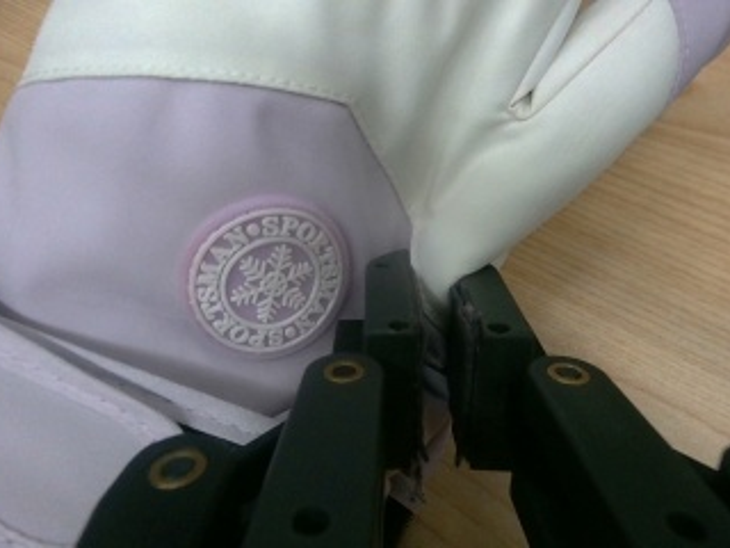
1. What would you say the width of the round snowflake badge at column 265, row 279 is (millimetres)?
26 mm.
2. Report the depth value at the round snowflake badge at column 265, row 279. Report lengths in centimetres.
8.5 cm.
